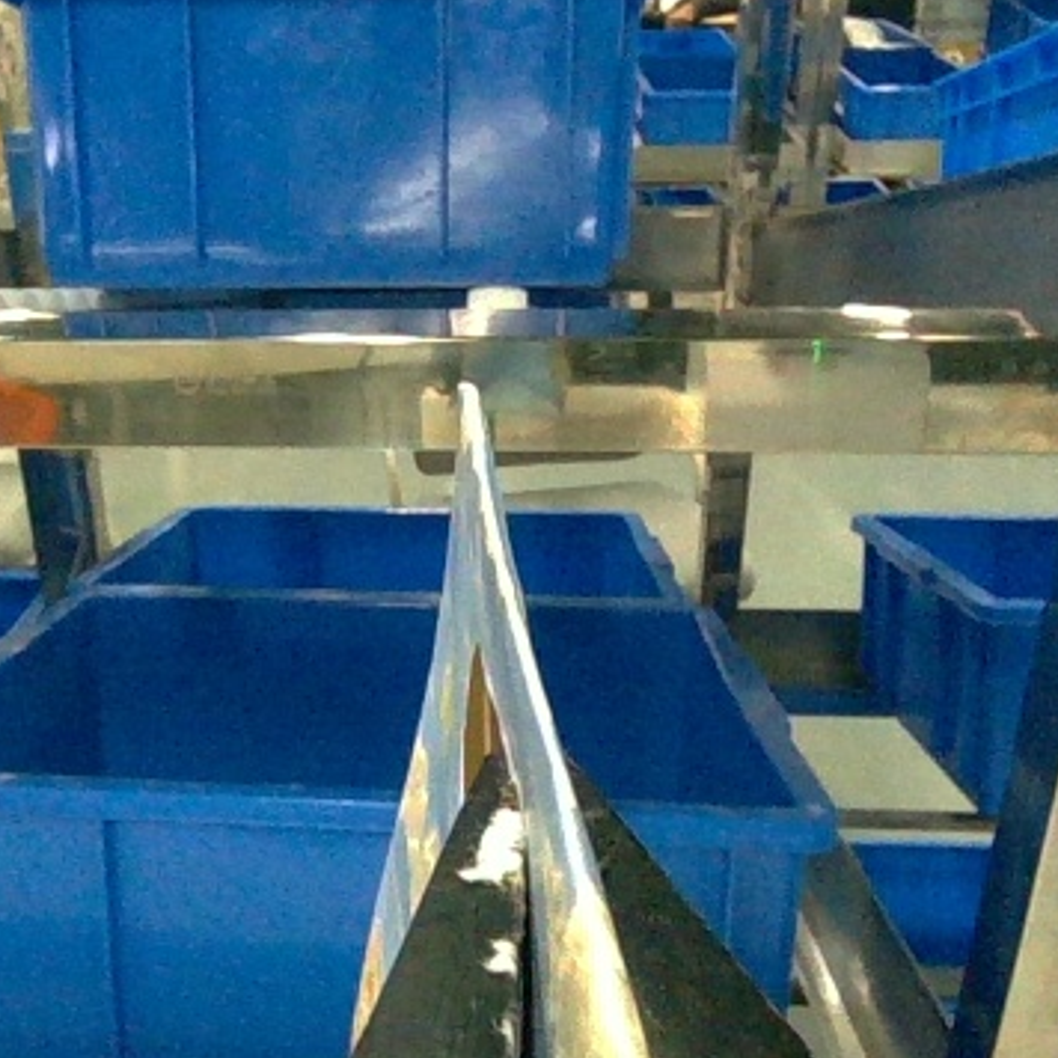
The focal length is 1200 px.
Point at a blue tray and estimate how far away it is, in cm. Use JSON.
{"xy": [304, 117], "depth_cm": 63.2}
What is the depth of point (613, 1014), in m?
0.071
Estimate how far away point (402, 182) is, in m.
0.637
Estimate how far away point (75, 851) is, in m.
0.553
